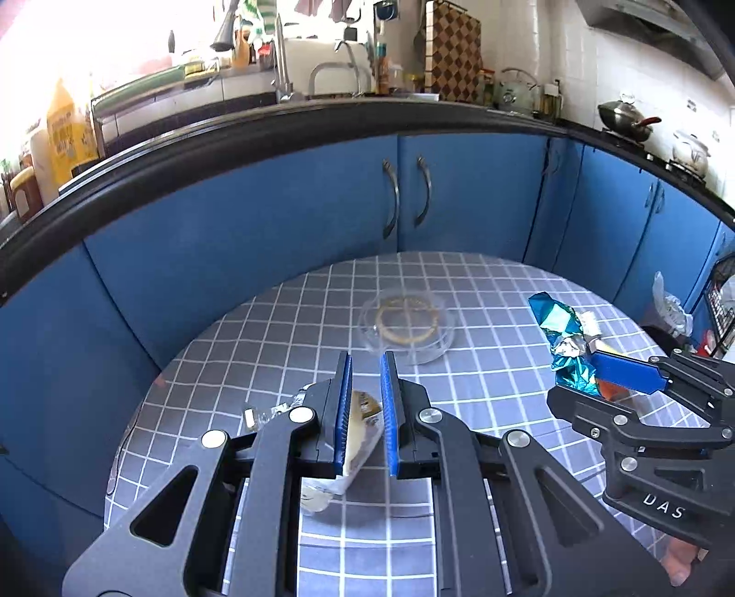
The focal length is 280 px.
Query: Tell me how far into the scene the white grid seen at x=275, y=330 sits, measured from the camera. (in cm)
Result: 25.9 cm
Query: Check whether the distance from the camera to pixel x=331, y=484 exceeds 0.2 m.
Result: No
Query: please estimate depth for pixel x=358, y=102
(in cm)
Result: 29.5 cm
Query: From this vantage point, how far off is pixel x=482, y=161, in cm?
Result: 47.9 cm
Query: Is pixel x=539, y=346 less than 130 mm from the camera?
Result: No
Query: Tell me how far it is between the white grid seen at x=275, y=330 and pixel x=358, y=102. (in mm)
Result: 287 mm
